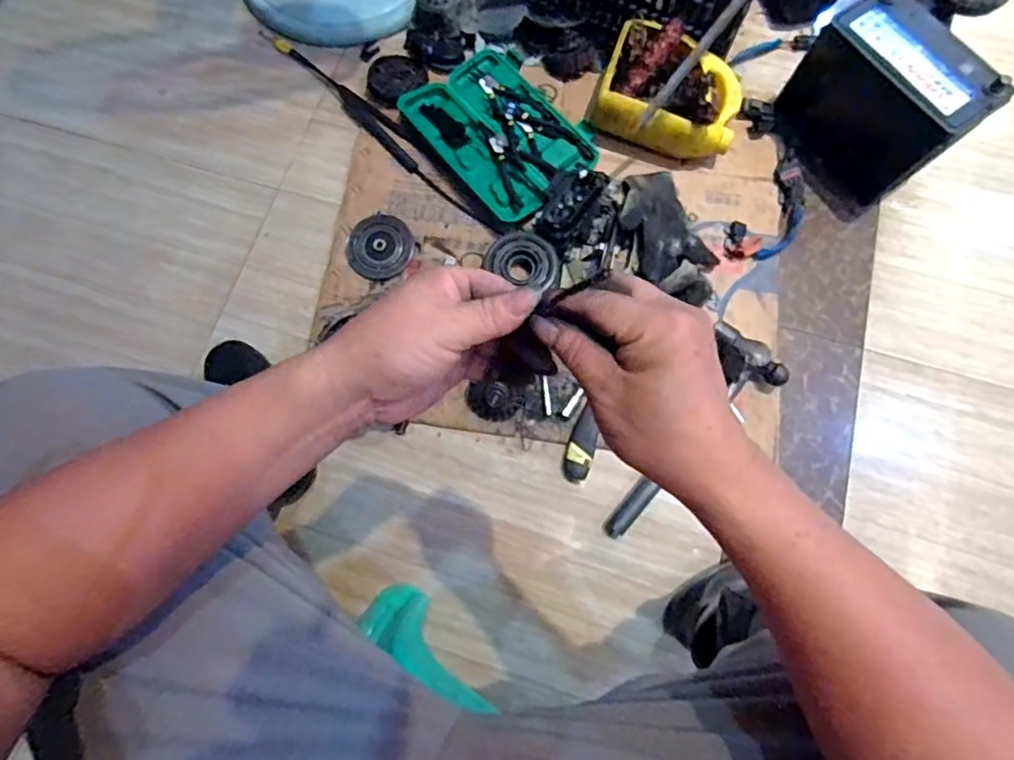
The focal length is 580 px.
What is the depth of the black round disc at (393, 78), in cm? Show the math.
Opposite edges: (366, 81), (428, 81)
Physical size ≈ 10.8 cm
Apparent size = 428 - 366 = 62 px
Distance from the camera = focal length × physical size / apparent size = 580 × 10.8 / 62 = 101.0 cm
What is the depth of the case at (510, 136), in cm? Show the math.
Opposite edges: (419, 86), (534, 216)
Physical size ≈ 28.8 cm
Apparent size = √((534 - 419)² + (216 - 86)²) = 174 px
Distance from the camera = focal length × physical size / apparent size = 580 × 28.8 / 174 = 96.0 cm
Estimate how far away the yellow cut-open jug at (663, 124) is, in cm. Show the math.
Opposite edges: (598, 80), (734, 134)
Physical size ≈ 23.2 cm
Apparent size = √((734 - 598)² + (134 - 80)²) = 146 px
Distance from the camera = focal length × physical size / apparent size = 580 × 23.2 / 146 = 92.2 cm
